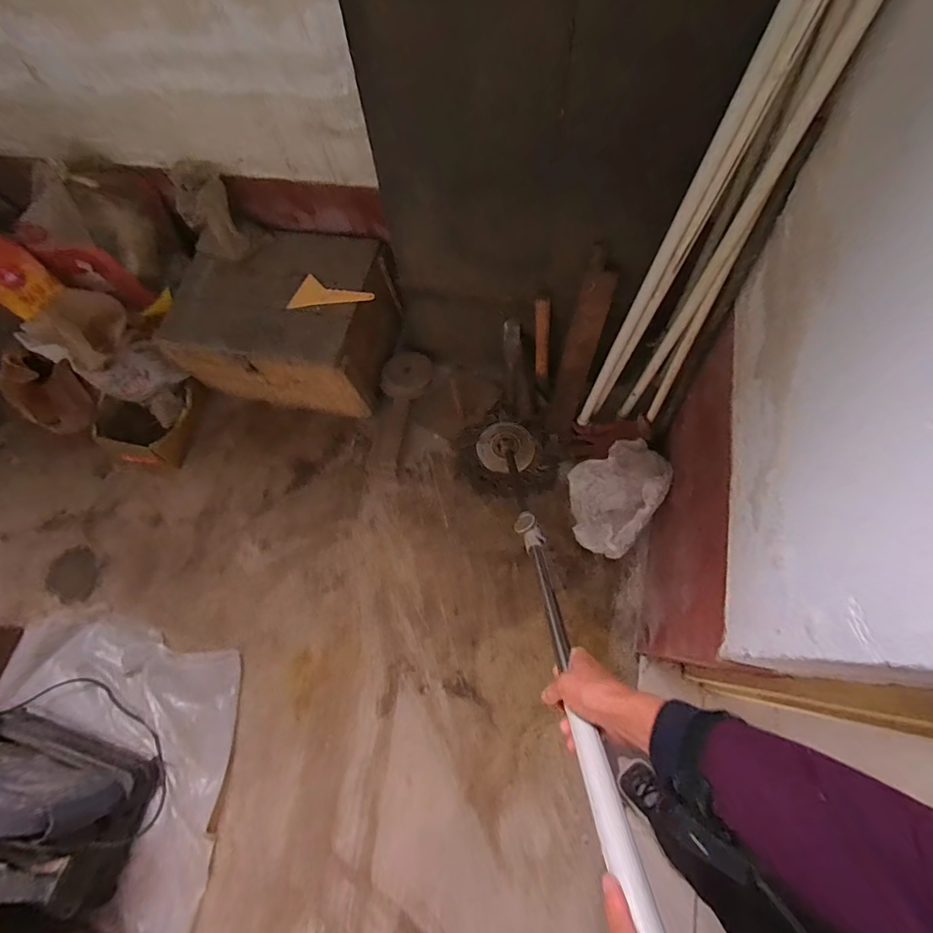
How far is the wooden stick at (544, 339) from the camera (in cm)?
107.7
